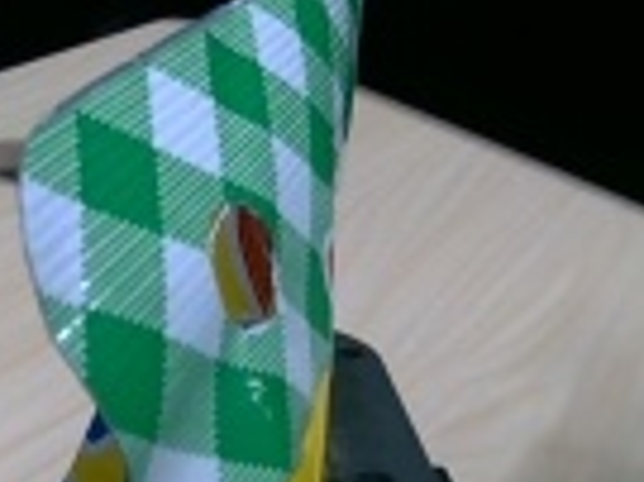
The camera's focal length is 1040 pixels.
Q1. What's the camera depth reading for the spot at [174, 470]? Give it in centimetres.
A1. 6.8 cm

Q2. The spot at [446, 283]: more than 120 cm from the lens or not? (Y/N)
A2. N

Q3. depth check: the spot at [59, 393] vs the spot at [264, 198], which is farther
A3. The spot at [59, 393]

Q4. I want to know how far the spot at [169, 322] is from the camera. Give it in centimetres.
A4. 7.0 cm

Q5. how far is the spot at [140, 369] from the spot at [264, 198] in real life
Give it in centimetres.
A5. 1.8 cm

